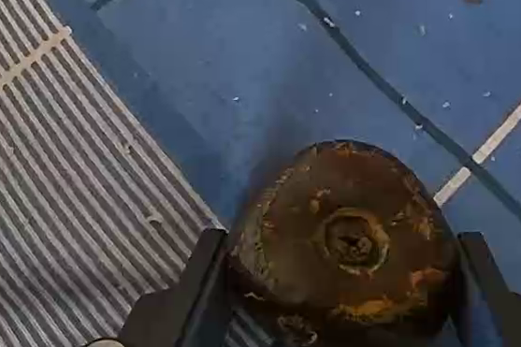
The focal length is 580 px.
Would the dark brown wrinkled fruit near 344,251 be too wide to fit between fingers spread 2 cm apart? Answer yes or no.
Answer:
Yes
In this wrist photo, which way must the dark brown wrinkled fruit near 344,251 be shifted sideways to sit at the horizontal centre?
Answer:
left
